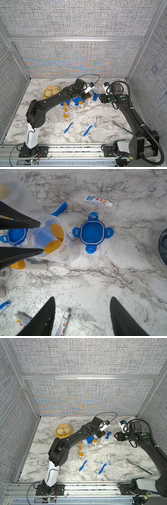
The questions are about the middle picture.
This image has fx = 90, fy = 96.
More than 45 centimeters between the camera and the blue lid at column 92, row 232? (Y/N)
N
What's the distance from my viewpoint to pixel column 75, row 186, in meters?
0.37 meters
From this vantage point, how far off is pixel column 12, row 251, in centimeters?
12 centimeters
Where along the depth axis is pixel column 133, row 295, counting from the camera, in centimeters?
26 centimeters
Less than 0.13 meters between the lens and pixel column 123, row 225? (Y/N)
N
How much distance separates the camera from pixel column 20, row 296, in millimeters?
309 millimeters
